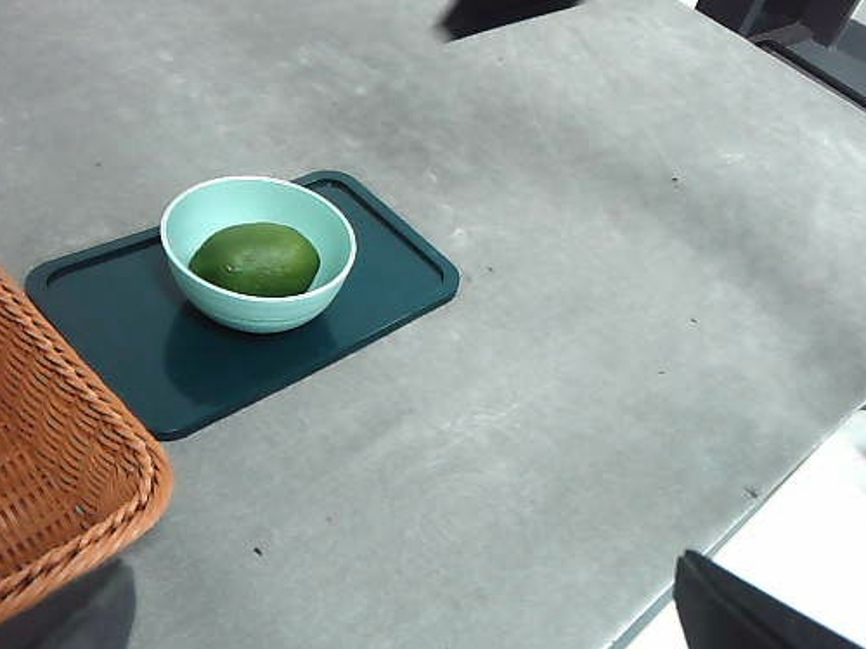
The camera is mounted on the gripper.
[request] In this image, how far are the gripper's fingertips from the teal bowl at (x=212, y=293)?
A) 14.9 inches B) 8.0 inches
[reply] A
[request] In which lateral direction, left or right, does the green avocado at (x=258, y=258) sit relative to the gripper?
A) right B) left
[reply] B
[request] How far from the camera would you say the green avocado at (x=258, y=258) is?
A) 19.7 inches B) 30.1 inches C) 12.9 inches D) 8.4 inches
[reply] A
